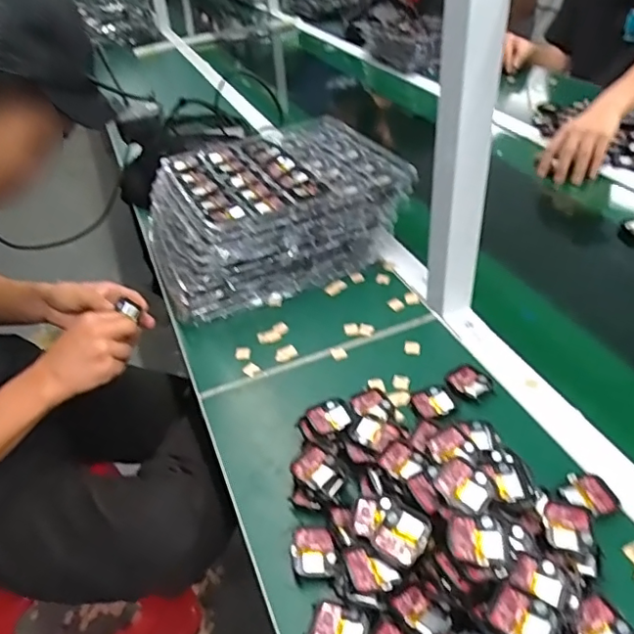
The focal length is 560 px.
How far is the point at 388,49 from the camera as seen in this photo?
1.555 m

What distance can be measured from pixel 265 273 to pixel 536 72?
1230 millimetres

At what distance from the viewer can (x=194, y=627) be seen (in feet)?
3.597

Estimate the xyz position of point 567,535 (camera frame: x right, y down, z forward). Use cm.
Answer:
(19.4, 16.9, 43.0)

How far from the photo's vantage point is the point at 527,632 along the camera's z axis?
360mm

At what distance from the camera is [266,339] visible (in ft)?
2.215

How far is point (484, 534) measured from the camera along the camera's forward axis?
405mm

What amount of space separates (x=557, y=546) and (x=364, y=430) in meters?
0.182

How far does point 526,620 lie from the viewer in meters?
0.366

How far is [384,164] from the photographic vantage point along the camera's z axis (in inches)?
29.92

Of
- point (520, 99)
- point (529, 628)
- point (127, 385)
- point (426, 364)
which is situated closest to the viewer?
point (529, 628)

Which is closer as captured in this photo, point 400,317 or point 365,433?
point 365,433

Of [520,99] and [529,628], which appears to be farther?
[520,99]

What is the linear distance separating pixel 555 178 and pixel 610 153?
12.0 cm

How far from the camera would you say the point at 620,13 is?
4.502ft

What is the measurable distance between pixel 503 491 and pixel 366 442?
125mm

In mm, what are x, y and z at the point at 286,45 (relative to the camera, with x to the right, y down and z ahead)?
(-132, -1165, 2390)

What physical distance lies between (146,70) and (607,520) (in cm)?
196.5

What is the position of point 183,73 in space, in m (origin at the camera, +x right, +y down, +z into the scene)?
(-0.492, -0.895, 2.050)

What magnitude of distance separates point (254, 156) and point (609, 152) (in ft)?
2.065

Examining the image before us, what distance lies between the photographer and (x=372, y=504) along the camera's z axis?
467mm

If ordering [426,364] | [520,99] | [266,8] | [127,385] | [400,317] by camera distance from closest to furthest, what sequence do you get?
[426,364] < [400,317] < [127,385] < [520,99] < [266,8]

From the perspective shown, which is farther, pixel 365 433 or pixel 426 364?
pixel 426 364
